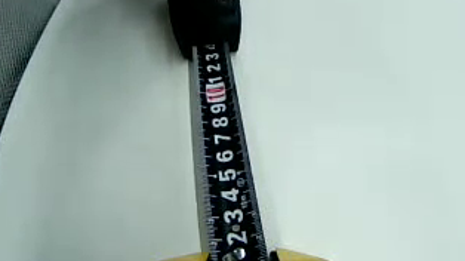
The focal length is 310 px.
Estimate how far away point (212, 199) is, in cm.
13.2
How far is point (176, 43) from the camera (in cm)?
21.8
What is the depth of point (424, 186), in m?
0.139
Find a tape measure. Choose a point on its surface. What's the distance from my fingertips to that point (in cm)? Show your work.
Where the fingertips would meet: pixel (241, 250), depth ≈ 12.5 cm
Tape measure: pixel (225, 180), depth ≈ 13.8 cm
Forward = object depth − fingertip depth = 13.8 − 12.5 = 1.3 cm
Right of the fingertips ≈ -0.7 cm
Down from the fingertips ≈ -2.9 cm
Total distance = √(forward² + right² + down²) = √(1.3² + (-0.7)² + (-2.9)²) = 3.3 cm
